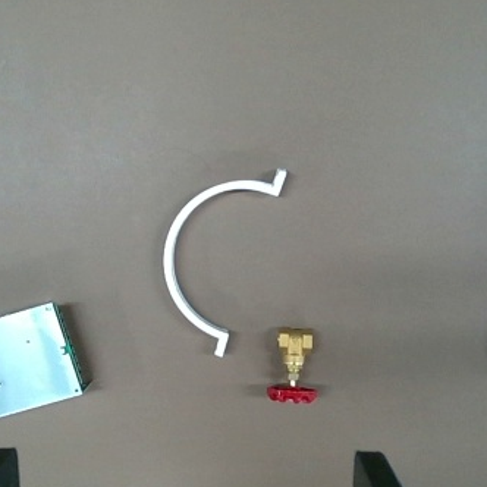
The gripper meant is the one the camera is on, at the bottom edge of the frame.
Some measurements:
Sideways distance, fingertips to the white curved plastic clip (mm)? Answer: right 57 mm
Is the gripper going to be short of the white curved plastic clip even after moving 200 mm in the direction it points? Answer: yes
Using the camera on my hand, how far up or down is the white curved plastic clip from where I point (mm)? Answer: up 104 mm
